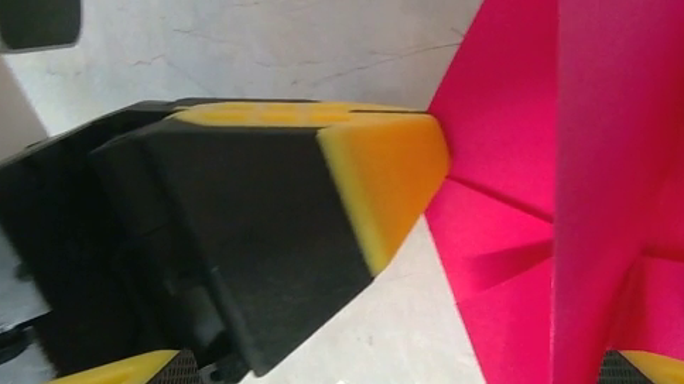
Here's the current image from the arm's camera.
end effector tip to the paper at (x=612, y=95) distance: 0.075 metres
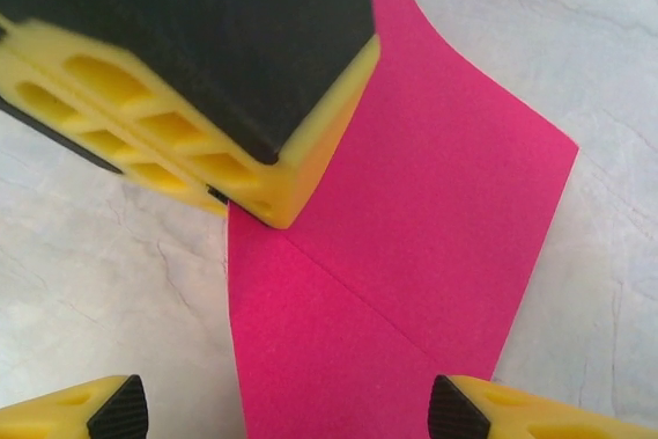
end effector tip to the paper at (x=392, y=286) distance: 0.058 metres
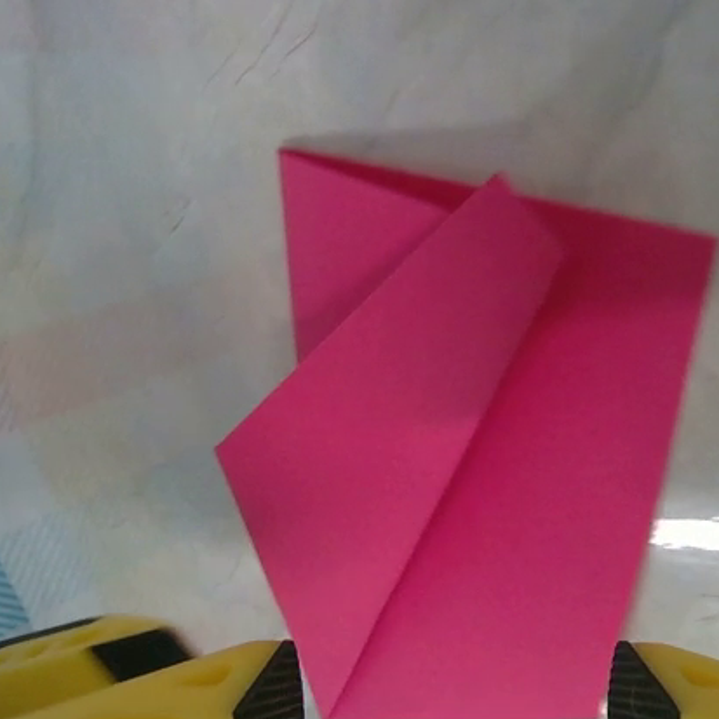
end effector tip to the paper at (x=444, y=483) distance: 0.053 metres
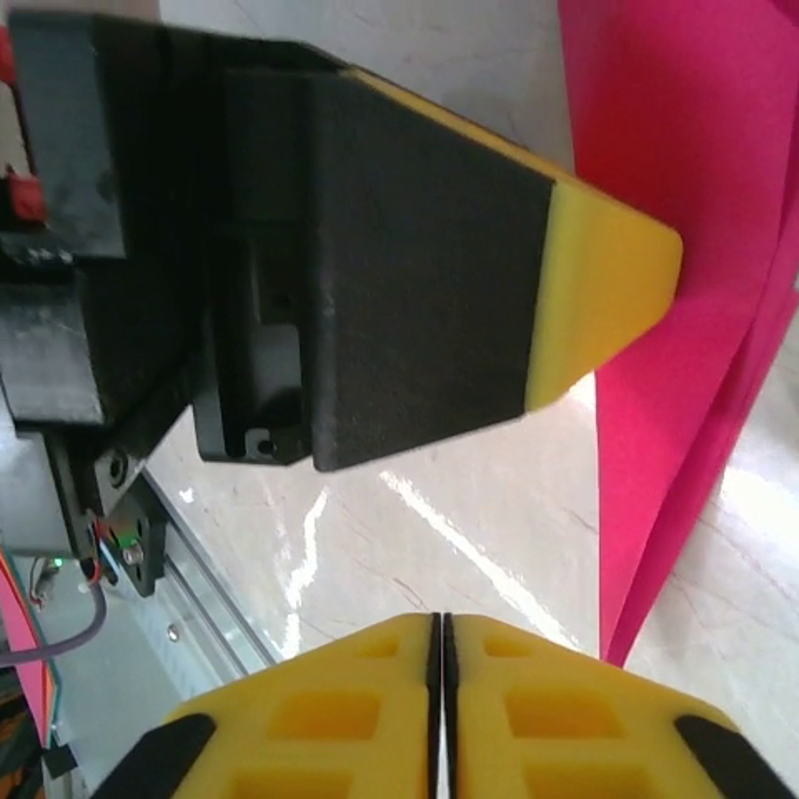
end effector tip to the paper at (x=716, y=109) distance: 0.098 metres
